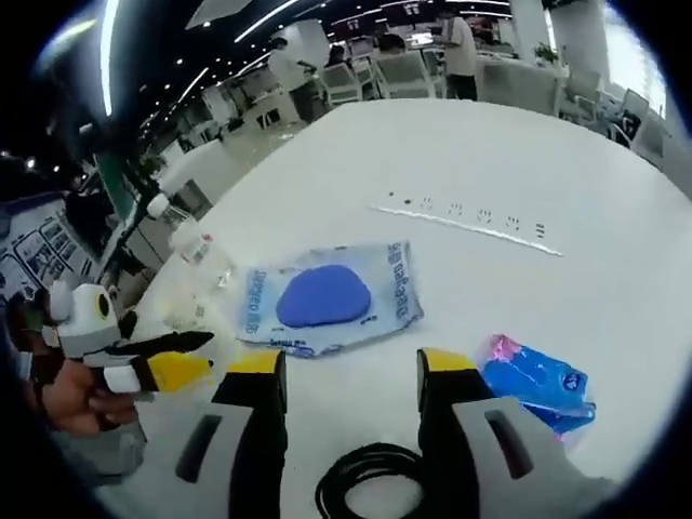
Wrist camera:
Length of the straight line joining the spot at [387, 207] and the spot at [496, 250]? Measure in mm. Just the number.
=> 195
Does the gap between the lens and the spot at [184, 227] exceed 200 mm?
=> yes
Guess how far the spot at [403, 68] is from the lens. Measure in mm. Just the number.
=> 1488
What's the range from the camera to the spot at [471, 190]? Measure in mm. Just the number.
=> 345
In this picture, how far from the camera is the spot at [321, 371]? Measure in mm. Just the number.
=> 231
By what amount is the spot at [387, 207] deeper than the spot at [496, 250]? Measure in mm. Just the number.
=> 125
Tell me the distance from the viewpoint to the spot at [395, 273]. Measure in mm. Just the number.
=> 272
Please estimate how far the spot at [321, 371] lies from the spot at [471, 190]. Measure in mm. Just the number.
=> 361
